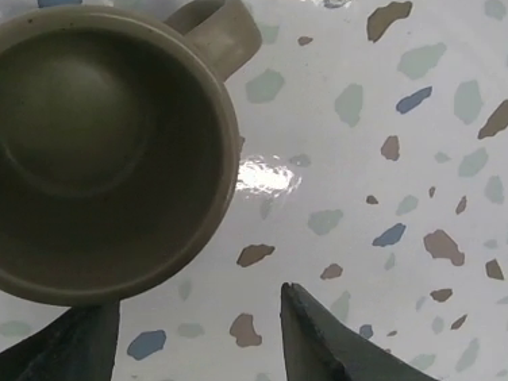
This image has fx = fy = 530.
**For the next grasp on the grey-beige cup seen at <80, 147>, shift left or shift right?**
left

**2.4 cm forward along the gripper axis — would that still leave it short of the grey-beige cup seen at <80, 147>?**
Yes.

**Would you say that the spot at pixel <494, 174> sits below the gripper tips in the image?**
No.

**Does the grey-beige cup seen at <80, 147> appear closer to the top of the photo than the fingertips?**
Yes.

